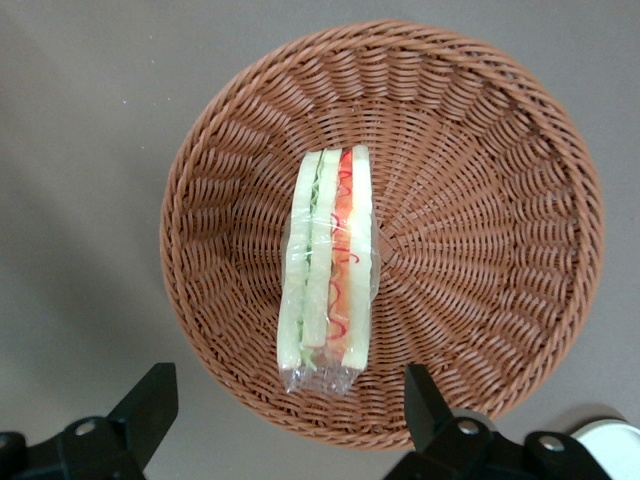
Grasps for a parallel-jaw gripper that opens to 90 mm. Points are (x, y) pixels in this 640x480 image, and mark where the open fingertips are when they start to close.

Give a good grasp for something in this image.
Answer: [[267, 297], [391, 281]]

